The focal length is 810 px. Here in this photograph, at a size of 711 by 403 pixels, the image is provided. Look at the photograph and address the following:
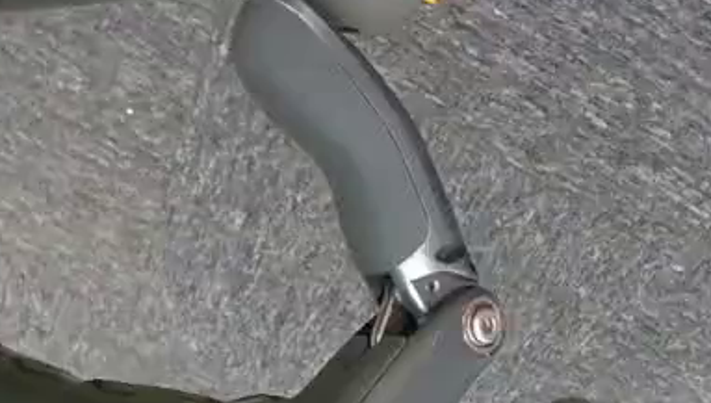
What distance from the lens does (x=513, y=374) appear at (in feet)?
2.767

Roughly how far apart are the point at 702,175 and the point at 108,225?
0.649 meters

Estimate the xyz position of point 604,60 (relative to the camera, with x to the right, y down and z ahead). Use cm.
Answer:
(20.2, -11.4, 64.3)

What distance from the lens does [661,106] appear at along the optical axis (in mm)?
641

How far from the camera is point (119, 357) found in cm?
108.2

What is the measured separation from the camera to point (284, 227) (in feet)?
2.822

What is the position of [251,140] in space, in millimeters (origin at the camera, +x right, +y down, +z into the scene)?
(-99, -59, 819)

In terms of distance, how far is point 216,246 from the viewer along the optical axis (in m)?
0.912

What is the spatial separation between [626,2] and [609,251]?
227 mm

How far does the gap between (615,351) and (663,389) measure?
2.52 inches

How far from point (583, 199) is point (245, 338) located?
1.498ft

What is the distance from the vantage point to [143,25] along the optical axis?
2.623 ft

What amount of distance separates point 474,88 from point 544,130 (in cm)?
7.1

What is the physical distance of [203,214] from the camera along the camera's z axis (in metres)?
0.892

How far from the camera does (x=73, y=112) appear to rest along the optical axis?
889 mm

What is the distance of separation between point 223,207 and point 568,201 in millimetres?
369

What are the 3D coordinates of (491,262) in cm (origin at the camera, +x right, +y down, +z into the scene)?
(13.4, 6.1, 78.1)

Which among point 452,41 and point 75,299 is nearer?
point 452,41

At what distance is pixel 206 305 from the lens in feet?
3.173
